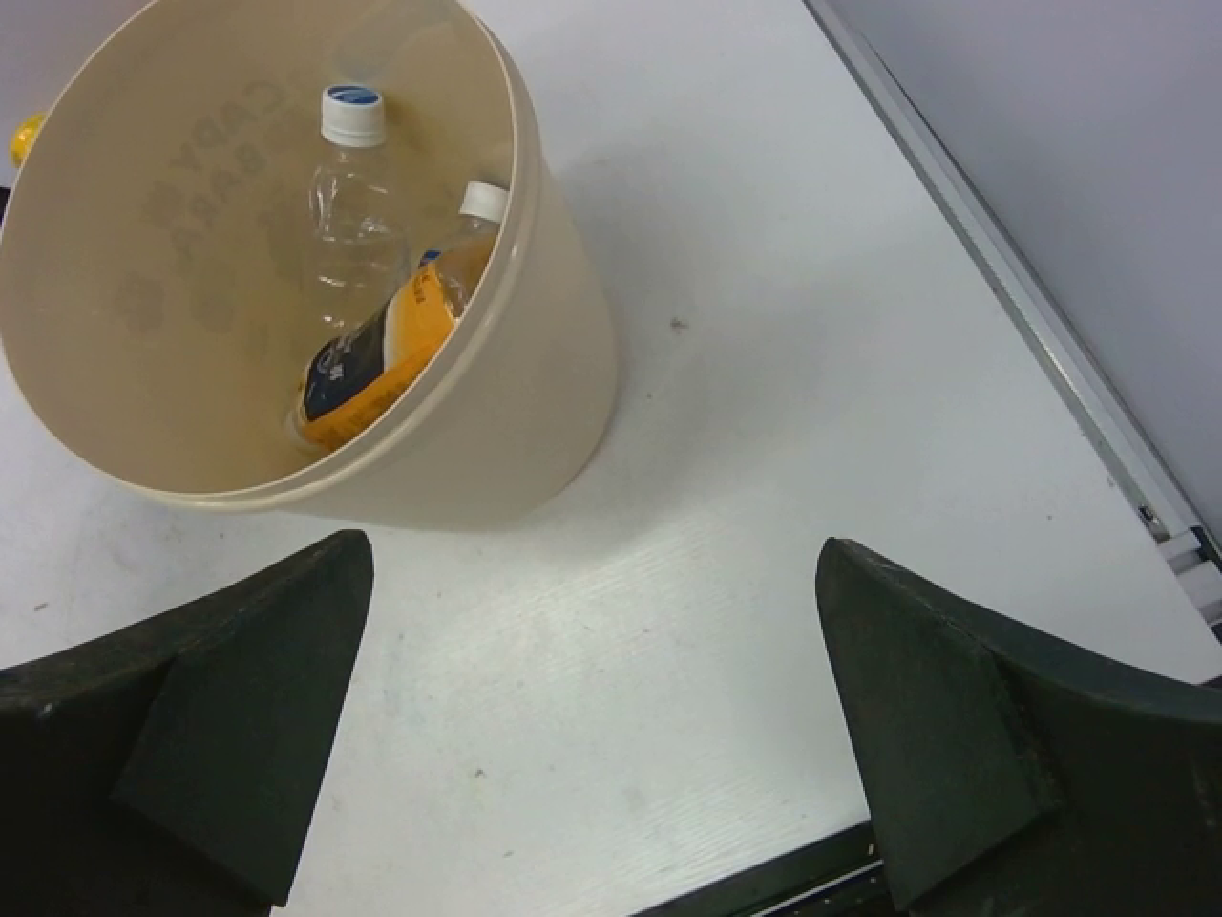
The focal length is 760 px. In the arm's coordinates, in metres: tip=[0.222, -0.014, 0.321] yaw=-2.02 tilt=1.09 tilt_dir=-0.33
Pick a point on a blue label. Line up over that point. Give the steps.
Blue label: pixel (346, 94)
Going straight down, the gripper lands at: (717, 595)
Offset right in the picture: about -0.165 m
Offset up in the picture: about 0.241 m
Picture right, in the arm's axes = (cos(yaw), sin(yaw)) = (cos(-2.02), sin(-2.02)) = (-0.434, -0.901)
Picture up, in the arm's axes = (-sin(yaw), cos(yaw)) = (0.901, -0.434)
Move = offset right * picture right + offset up * picture up = -0.165 * (-0.434, -0.901) + 0.241 * (0.901, -0.434) = (0.289, 0.044) m
Target = tip + move = (0.222, -0.014) + (0.289, 0.044) = (0.511, 0.030) m
Length of the move = sqrt(0.289^2 + 0.044^2) = 0.292 m
Already lined up (within 0.02 m)? 0.292 >= 0.02, so no
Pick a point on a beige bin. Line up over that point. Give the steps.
Beige bin: pixel (159, 339)
Going straight down, the gripper lands at: (717, 595)
Offset right in the picture: about -0.263 m
Offset up in the picture: about 0.122 m
Picture right, in the arm's axes = (cos(yaw), sin(yaw)) = (cos(-2.02), sin(-2.02)) = (-0.434, -0.901)
Picture up, in the arm's axes = (-sin(yaw), cos(yaw)) = (0.901, -0.434)
Move = offset right * picture right + offset up * picture up = -0.263 * (-0.434, -0.901) + 0.122 * (0.901, -0.434) = (0.224, 0.184) m
Target = tip + move = (0.222, -0.014) + (0.224, 0.184) = (0.446, 0.170) m
Length of the move = sqrt(0.224^2 + 0.184^2) = 0.290 m
Already lined up (within 0.02 m)? 0.290 >= 0.02, so no
